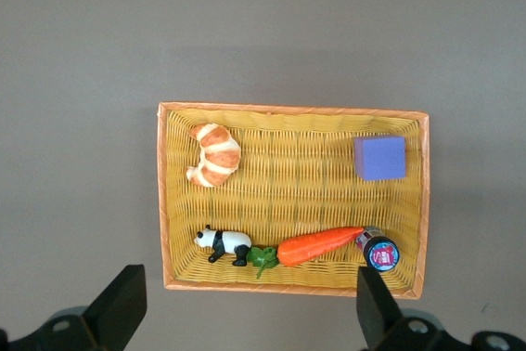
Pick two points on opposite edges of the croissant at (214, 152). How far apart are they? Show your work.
Real span ≈ 9.5 cm
Edge pixels: (211, 186), (217, 124)
Span in pixels = √((217 - 211)² + (186 - 124)²) = 62 px
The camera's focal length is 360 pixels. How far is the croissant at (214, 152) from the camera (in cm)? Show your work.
Depth = focal length × real span / span in pixels = 360 × 9.5 / 62 = 55.2 cm
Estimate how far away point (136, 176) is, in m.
0.597
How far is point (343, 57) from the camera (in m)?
0.576
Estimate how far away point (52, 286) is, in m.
0.617
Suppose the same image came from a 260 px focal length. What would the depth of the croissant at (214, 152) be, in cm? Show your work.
Depth = focal length × real span / span in pixels = 260 × 9.5 / 62 = 39.8 cm
